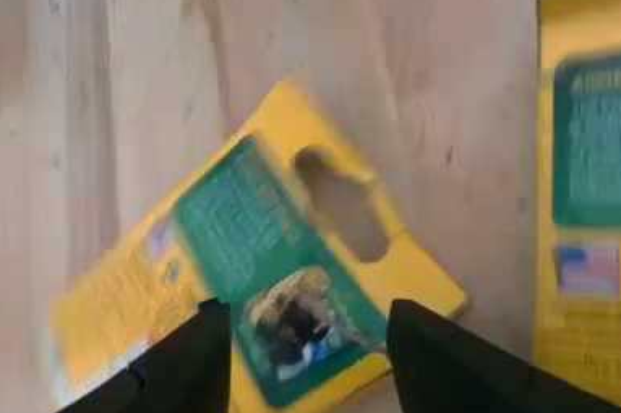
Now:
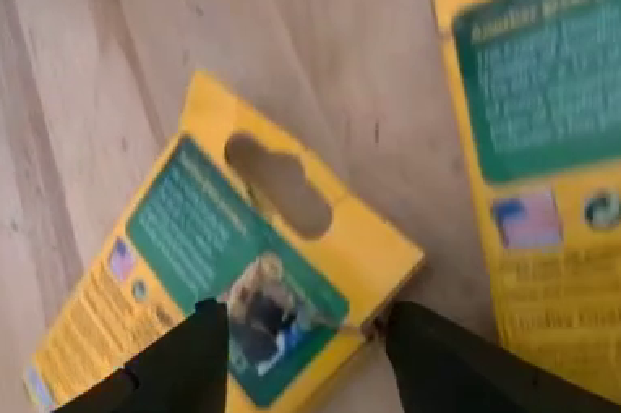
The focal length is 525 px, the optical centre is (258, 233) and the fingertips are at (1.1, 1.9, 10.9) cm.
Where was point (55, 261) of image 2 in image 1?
[92, 210]
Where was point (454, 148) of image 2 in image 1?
[527, 186]
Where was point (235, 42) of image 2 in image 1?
[326, 37]
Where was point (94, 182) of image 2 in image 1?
[150, 137]
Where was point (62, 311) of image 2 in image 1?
[88, 274]
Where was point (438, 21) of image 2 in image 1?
[541, 65]
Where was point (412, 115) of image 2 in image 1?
[491, 147]
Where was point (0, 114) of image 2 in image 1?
[64, 49]
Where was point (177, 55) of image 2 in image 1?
[262, 35]
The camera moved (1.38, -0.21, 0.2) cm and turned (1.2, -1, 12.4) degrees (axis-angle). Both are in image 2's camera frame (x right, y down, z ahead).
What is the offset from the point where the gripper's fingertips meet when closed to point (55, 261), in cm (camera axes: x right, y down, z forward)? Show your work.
Same point in image 1: (92, 210)
Lens distortion: small
Corrected for the turn = (92, 210) rotated by (-1.2, 1, -12.4) degrees = (102, 256)
Disparity in x = 102 - 55 = 47 px
Pixels from centre = 102 - 258 = -156 px
Depth = (focal length × move right - pixels from centre × move ahead) / disparity = (525 × 1.38 - (-156) × 0.2) / 47 = (724.5 - (-31.2)) / 47 = 755.7 / 47 = 16.1 cm
Right of the camera = (x - centre x) × depth / focal length = (55 - 258) × 16.1 / 525 = -6.2 cm
Down from the camera = (y - centre y) × depth / focal length = (261 - 233) × 16.1 / 525 = 0.9 cm
Offset = (right, down, depth) - fingertips = (-6.2, 0.9, 16.1) - (1.1, 1.9, 10.9) = (-7.3, -1.0, 5.2) cm
Between the fingers? no
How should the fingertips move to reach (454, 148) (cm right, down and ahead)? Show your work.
Same point in image 1: (527, 186)
Lens distortion: small
Corrected for the turn = (527, 186) rotated by (-1.2, 1, -12.4) degrees = (522, 139)
Disparity in x = 522 - 454 = 68 px
Pixels from centre = 522 - 258 = 264 px
Depth = (focal length × move right - pixels from centre × move ahead) / disparity = (525 × 1.38 - 264 × 0.2) / 68 = (724.5 - 52.8) / 68 = 671.7 / 68 = 9.9 cm
Right of the camera = (x - centre x) × depth / focal length = (454 - 258) × 9.9 / 525 = 3.7 cm
Down from the camera = (y - centre y) × depth / focal length = (148 - 233) × 9.9 / 525 = -1.6 cm
Offset = (right, down, depth) - fingertips = (3.7, -1.6, 9.9) - (1.1, 1.9, 10.9) = (2.6, -3.5, -1.0) cm
Between the fingers? no
